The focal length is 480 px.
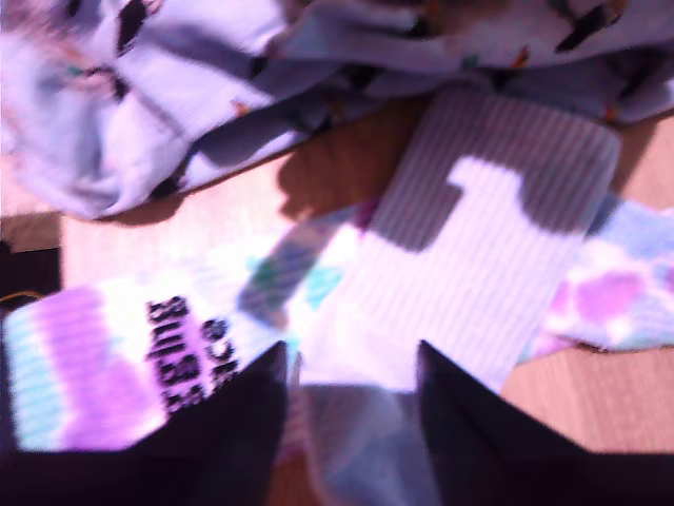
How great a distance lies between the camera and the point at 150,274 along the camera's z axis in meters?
0.171

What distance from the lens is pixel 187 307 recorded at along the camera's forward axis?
0.169 m

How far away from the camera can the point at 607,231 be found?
171mm

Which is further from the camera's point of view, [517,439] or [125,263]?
[125,263]

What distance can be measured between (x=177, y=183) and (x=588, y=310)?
0.508 ft

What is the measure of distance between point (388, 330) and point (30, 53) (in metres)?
0.142

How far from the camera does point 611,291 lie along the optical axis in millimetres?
172

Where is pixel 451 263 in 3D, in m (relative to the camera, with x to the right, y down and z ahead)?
(0.039, 0.003, 0.172)

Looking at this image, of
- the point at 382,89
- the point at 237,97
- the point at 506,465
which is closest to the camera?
the point at 506,465

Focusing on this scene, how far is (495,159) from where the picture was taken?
17.5 cm

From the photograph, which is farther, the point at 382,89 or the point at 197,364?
the point at 382,89

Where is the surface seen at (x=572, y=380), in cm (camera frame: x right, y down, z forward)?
(8.5, 4.6, 17.9)

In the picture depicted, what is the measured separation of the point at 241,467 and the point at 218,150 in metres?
0.119

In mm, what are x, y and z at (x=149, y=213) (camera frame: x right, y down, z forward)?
(-72, -15, 176)

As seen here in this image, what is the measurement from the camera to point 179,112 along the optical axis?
15.8 cm

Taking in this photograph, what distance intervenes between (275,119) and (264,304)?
0.227 ft

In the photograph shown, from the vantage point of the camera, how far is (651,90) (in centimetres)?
19.6

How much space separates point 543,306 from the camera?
165 mm

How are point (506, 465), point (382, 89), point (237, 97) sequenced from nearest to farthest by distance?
point (506, 465) → point (237, 97) → point (382, 89)

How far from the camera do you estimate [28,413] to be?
15.5 centimetres

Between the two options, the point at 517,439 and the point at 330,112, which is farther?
the point at 330,112

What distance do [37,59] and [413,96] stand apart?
0.432 ft

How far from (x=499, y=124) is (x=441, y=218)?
0.135ft
